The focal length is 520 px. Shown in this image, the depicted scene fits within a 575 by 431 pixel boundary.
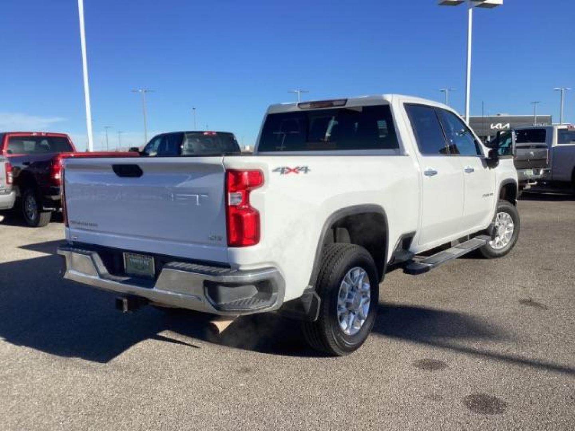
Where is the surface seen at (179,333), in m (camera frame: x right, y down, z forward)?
(-0.95, 1.04, 4.59)

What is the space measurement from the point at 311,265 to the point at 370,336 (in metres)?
1.19

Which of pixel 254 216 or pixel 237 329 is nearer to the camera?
pixel 254 216

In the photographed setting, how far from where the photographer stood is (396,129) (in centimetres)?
484

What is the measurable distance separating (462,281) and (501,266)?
0.99 m

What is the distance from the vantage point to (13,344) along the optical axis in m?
4.40

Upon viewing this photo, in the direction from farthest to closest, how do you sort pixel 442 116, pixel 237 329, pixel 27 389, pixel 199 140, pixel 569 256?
pixel 199 140
pixel 569 256
pixel 442 116
pixel 237 329
pixel 27 389

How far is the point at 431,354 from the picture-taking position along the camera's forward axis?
397 cm

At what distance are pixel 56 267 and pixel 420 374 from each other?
5.44 m

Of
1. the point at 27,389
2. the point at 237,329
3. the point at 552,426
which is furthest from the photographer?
the point at 237,329

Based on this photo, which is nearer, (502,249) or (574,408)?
(574,408)

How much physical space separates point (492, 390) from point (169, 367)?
2272 mm

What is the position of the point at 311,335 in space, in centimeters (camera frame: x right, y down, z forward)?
(18, 87, 378)

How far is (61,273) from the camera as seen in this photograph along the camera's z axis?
13.7 ft

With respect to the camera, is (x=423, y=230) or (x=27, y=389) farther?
(x=423, y=230)

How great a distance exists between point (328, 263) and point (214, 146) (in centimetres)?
1088

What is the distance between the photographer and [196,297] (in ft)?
10.6

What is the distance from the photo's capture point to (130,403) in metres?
3.34

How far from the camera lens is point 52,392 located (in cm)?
352

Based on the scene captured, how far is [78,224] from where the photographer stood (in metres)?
4.11

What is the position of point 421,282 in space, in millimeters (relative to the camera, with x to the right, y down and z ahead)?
(1550, 774, 5988)

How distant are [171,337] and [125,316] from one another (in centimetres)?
81

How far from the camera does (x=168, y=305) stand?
12.2 feet
